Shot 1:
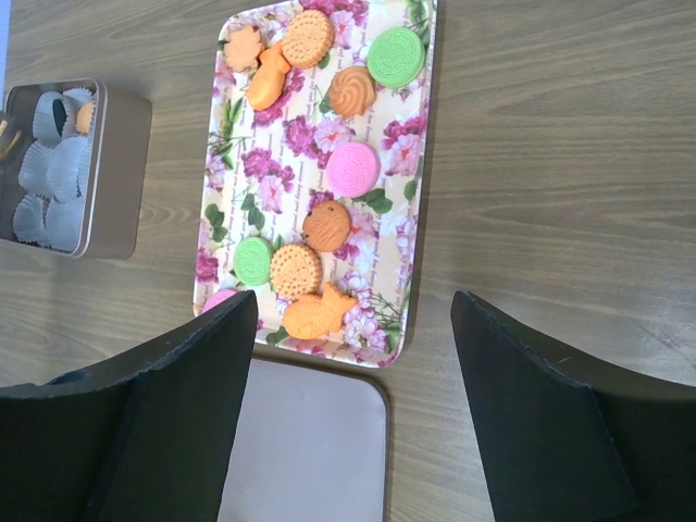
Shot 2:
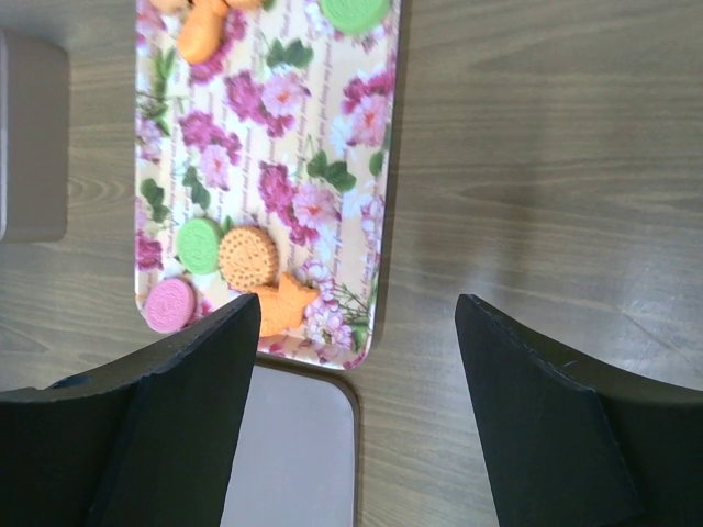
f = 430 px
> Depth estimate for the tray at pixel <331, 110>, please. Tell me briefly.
About 28.3 cm.
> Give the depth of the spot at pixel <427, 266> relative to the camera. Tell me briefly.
Depth: 27.1 cm.
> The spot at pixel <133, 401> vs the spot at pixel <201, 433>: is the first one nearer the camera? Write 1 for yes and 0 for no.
1
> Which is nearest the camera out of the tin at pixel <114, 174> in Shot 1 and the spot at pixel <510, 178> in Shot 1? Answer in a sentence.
The spot at pixel <510, 178> in Shot 1 is closer.
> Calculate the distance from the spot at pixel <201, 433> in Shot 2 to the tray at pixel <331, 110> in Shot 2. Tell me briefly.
About 23.3 cm apart.
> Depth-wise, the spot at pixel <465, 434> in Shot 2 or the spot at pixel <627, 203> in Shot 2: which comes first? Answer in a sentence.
The nearer one is the spot at pixel <627, 203> in Shot 2.
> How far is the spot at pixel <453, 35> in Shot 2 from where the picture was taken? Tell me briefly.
Roughly 25.1 cm.
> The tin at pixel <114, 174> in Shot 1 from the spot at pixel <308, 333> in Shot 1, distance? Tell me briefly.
Best guess: 27.5 cm.
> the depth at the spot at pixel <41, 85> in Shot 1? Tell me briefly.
Maybe 48.5 cm.
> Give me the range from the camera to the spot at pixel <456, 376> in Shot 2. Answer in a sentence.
The depth is 27.0 cm.
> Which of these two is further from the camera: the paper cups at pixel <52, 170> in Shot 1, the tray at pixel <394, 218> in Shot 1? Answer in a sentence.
The more distant is the paper cups.
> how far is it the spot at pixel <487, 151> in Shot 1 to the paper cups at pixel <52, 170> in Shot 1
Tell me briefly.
Roughly 49.5 cm.
